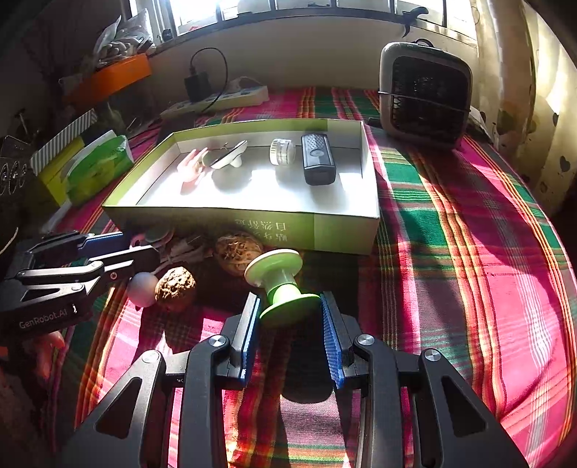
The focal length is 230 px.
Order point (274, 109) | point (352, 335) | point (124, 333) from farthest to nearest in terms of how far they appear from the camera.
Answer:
point (274, 109), point (124, 333), point (352, 335)

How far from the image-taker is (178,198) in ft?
0.681

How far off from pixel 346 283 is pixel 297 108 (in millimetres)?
333

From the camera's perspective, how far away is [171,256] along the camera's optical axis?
0.146 meters

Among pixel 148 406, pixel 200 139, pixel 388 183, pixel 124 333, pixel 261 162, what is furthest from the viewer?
pixel 200 139

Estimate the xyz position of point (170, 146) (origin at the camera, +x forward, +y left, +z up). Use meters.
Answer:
(0.254, 0.156, 0.117)

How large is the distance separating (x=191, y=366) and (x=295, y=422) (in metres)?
0.067

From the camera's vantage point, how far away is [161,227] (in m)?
0.155

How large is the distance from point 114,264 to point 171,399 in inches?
3.83

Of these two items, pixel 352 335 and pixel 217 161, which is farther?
pixel 217 161

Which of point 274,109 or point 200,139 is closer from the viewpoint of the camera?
point 200,139

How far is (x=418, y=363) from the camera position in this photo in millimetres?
62

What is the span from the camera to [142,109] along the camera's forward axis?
1.523ft

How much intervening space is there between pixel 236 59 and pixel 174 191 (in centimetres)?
44.3

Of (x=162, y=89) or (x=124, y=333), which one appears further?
(x=162, y=89)

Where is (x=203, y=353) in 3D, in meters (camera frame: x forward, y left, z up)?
(0.066, 0.029, -0.041)

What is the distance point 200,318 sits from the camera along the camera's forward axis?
0.127 m

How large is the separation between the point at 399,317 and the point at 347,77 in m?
0.536

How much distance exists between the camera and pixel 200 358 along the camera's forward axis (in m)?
0.064

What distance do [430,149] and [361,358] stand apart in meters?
0.274

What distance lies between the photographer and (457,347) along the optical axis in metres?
0.094

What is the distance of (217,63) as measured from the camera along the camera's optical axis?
43.1cm

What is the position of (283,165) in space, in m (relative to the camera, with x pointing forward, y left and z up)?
(0.219, 0.005, 0.068)
